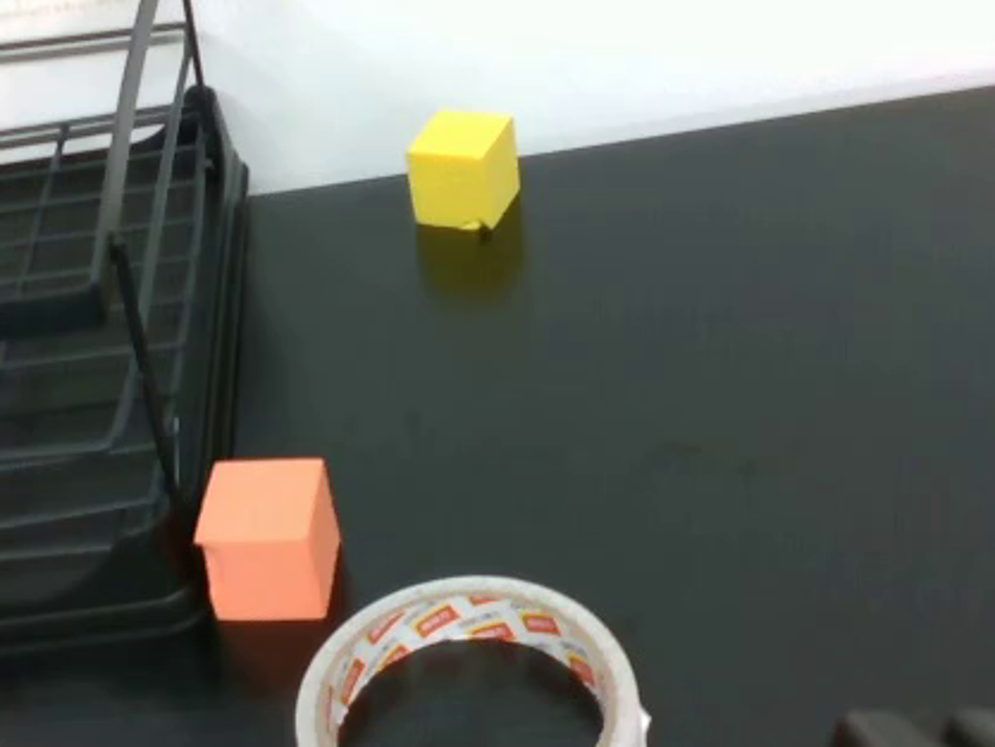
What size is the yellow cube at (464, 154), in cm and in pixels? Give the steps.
Physical size ≈ 5.0 cm
Edge pixels: (464, 113), (464, 227)
Size in pixels = 227 - 113 = 114 px
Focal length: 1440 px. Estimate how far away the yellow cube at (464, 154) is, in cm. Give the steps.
Distance from the camera = focal length × physical size / size in pixels = 1440 × 5.0 / 114 = 63.2 cm
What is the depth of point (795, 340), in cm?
53.6
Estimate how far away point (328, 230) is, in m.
0.638
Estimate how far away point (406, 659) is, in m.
0.443
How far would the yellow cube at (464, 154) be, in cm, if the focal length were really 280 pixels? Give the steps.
Distance from the camera = focal length × physical size / size in pixels = 280 × 5.0 / 114 = 12.3 cm
